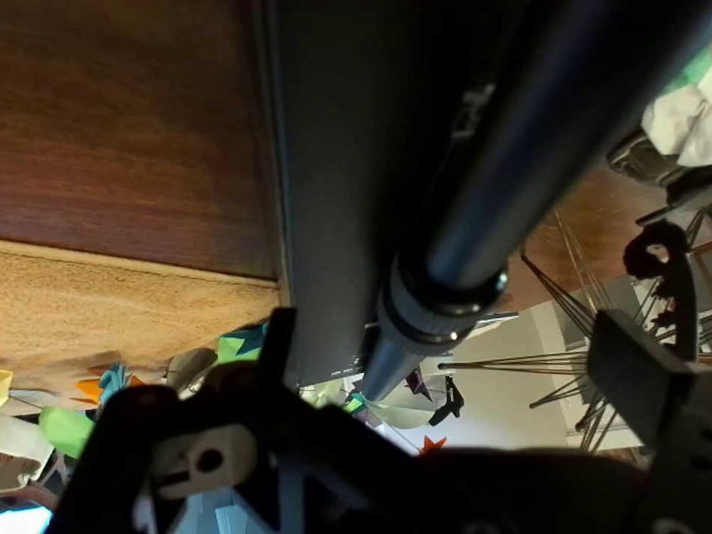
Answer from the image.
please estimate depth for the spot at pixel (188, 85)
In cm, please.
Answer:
18.6cm
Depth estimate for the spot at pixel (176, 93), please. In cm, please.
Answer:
18.8cm
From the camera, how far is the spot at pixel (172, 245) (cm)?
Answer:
30.0cm
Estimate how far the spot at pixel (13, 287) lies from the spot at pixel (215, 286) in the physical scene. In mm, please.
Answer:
118mm
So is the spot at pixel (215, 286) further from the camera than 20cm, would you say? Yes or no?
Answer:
yes
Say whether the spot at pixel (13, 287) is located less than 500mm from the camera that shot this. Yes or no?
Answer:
yes
